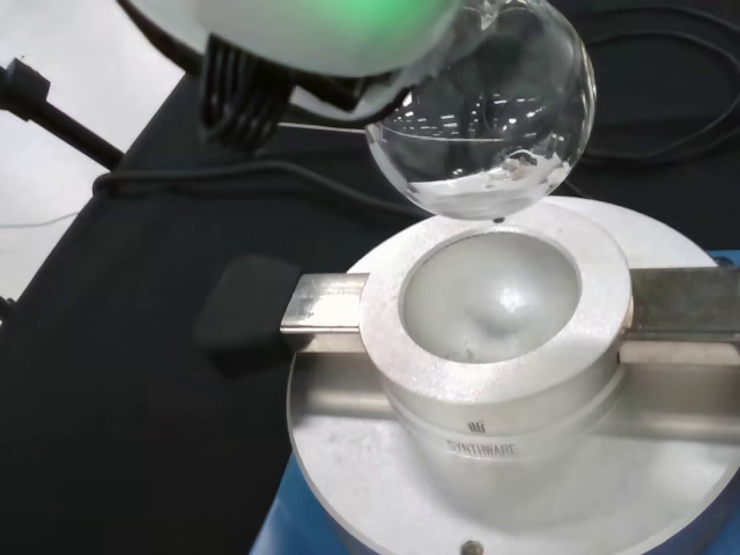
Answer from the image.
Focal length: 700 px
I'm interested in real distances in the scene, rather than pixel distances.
(1) How long would a straight line from the spot at [361, 443] to the spot at [657, 362] be?
Solution: 86 millimetres
(2) Let me know the depth of the spot at [657, 362].
Solution: 187 millimetres
(3) Tell me the distance from the viewpoint to the spot at [480, 472].
Solution: 194 millimetres
(4) For this image, determine the depth of the spot at [393, 276].
Solution: 218 millimetres
